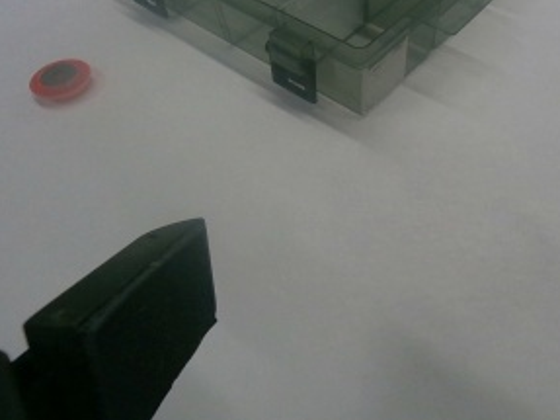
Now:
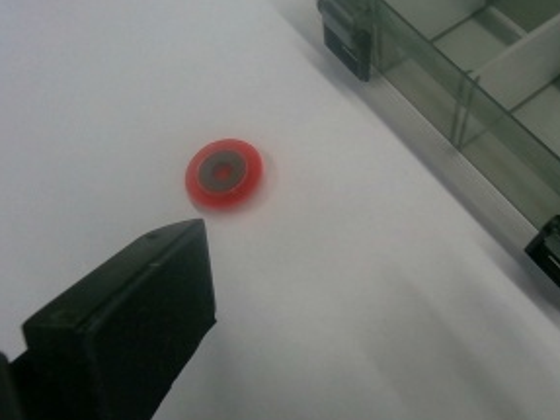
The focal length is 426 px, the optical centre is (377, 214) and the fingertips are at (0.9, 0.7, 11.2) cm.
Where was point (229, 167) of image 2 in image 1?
[65, 72]
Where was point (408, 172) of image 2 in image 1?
[201, 63]
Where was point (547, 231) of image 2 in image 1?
[265, 46]
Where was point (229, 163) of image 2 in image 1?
[65, 70]
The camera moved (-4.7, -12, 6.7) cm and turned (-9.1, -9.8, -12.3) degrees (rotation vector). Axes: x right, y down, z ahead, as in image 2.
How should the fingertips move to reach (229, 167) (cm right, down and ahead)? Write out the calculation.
In image 1: (65, 72)
Lens distortion: small
Corrected for the turn = (65, 72) rotated by (9.1, 9.8, 12.3) degrees = (188, -45)
Shift in y = -45 - 167 = -212 px
Pixels from centre = -45 - 214 = -259 px
Depth = (focal length * move down - pixels from centre * move ahead) / shift = (426 * (-12) - (-259) * 6.7) / (-212) = (-5112 - (-1735.3)) / (-212) = -3376.7 / (-212) = 15.9 cm
Right of the camera = (x - centre x) * depth / focal length = (229 - 377) * 15.9 / 426 = -5.5 cm
Down from the camera = (y - centre y) * depth / focal length = (167 - 214) * 15.9 / 426 = -1.8 cm
From the fingertips = (right, down, depth) - fingertips = (-5.5, -1.8, 15.9) - (0.9, 0.7, 11.2) = (-6.4, -2.5, 4.7) cm
Would the fingertips close on that exact spot? no
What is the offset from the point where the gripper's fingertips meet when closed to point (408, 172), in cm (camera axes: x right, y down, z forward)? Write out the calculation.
In image 1: (201, 63)
Lens distortion: small
Corrected for the turn = (201, 63) rotated by (9.1, 9.8, 12.3) degrees = (315, -37)
Shift in y = -37 - 172 = -209 px
Pixels from centre = -37 - 214 = -251 px
Depth = (focal length * move down - pixels from centre * move ahead) / shift = (426 * (-12) - (-251) * 6.7) / (-209) = (-5112 - (-1681.7)) / (-209) = -3430.3 / (-209) = 16.4 cm
Right of the camera = (x - centre x) * depth / focal length = (408 - 377) * 16.4 / 426 = 1.2 cm
Down from the camera = (y - centre y) * depth / focal length = (172 - 214) * 16.4 / 426 = -1.6 cm
From the fingertips = (right, down, depth) - fingertips = (1.2, -1.6, 16.4) - (0.9, 0.7, 11.2) = (0.3, -2.3, 5.2) cm
Would the fingertips close on that exact spot? no
